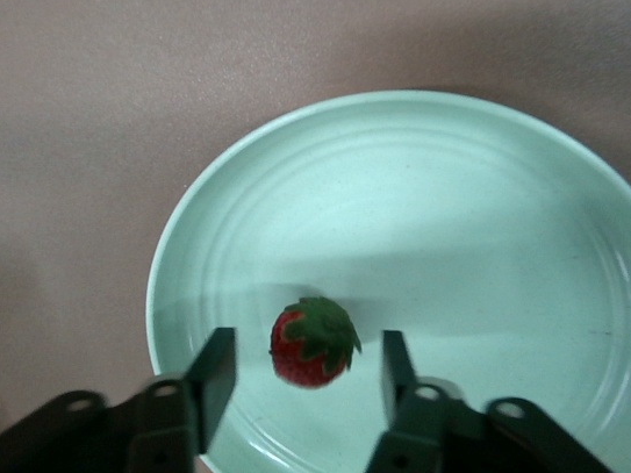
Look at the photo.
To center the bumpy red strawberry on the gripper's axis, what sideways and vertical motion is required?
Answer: right by 0.1 inches, then up by 0.3 inches
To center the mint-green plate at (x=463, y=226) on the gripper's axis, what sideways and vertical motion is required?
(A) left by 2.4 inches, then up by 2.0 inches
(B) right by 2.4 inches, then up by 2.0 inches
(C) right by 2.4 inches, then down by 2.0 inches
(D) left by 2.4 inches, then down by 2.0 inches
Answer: (B) right by 2.4 inches, then up by 2.0 inches
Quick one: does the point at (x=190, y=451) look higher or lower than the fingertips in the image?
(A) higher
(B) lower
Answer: (B) lower
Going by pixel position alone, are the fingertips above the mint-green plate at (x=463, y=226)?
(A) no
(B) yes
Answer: (A) no
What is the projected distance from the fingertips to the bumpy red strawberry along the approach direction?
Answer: 0.5 inches
